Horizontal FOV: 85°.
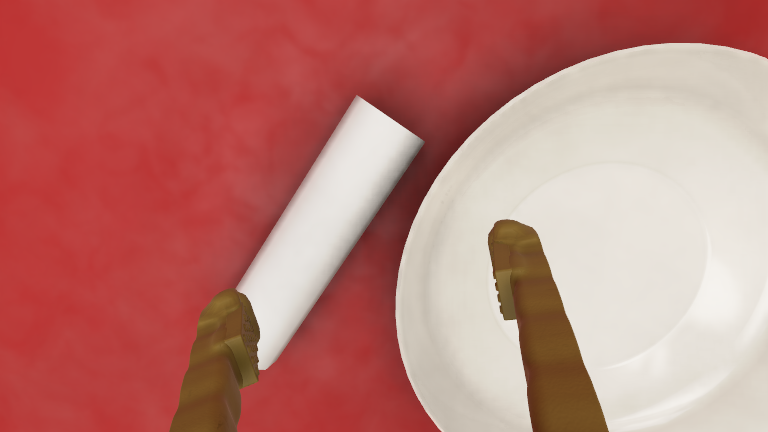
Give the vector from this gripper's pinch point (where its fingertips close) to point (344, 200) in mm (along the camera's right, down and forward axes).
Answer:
(-15, -35, 41)

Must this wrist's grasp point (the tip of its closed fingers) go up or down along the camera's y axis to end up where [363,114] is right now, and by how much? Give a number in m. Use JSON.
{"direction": "up", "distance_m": 0.077}

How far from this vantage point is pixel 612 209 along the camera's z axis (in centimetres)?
25.4

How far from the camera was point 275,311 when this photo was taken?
0.744ft

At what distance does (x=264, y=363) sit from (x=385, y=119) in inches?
6.08

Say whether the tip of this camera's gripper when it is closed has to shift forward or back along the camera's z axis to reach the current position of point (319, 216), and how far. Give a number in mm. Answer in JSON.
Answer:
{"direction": "forward", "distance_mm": 43}

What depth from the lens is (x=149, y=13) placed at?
227mm

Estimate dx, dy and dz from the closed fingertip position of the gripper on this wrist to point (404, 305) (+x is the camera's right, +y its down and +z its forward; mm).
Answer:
(16, 21, 51)

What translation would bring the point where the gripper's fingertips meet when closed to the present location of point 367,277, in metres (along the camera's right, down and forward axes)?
(-0.006, 0.013, 0.098)

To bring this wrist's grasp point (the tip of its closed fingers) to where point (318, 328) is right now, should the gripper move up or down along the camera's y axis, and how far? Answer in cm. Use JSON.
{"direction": "down", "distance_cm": 4.8}

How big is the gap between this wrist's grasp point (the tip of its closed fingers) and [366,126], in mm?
78

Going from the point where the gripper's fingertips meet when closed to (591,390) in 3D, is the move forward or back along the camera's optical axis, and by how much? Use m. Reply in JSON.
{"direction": "back", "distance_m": 0.095}

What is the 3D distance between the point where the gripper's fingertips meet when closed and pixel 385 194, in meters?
0.064

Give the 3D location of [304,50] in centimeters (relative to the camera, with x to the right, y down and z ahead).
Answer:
(-4.4, -9.2, 23.3)

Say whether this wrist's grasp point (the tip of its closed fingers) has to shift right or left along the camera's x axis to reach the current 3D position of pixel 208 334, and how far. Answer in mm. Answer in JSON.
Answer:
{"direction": "left", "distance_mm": 55}

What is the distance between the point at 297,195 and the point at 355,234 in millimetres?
38

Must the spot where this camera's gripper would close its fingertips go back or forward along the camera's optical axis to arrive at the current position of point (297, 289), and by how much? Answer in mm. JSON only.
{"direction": "forward", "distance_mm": 53}

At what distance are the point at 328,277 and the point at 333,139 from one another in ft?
0.248

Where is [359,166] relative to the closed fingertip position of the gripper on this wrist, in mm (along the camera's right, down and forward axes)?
(-7, -51, 36)

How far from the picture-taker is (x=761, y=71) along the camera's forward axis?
196mm
